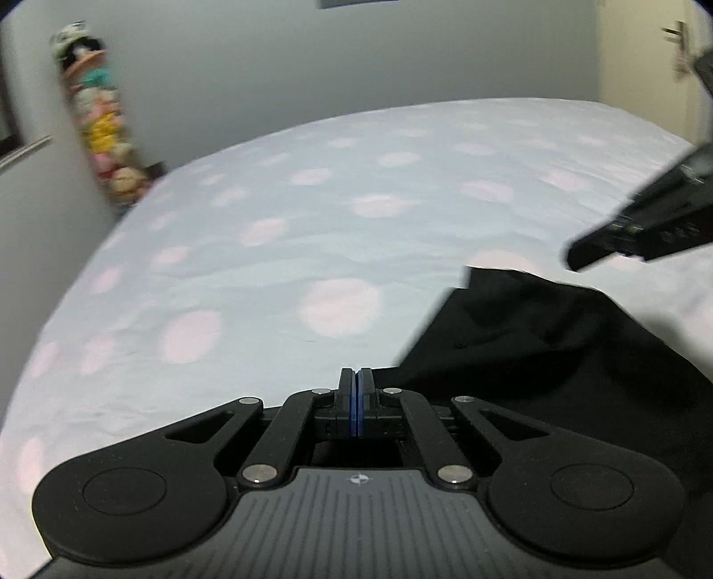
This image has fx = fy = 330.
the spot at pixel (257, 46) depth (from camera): 106cm.
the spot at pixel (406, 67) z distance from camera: 117cm.
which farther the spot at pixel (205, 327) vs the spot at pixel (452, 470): The spot at pixel (205, 327).
